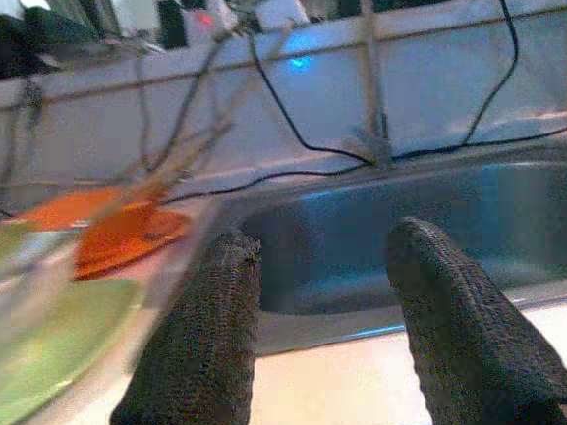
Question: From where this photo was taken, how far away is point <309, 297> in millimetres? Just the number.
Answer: 586

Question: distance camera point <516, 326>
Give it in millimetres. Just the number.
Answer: 59

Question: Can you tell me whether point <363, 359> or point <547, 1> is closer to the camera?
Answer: point <363, 359>

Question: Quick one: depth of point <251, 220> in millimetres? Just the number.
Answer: 537

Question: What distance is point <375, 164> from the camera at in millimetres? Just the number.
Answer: 629

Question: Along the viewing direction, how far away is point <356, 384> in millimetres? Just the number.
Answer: 191

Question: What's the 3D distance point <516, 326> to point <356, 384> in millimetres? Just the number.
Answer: 148

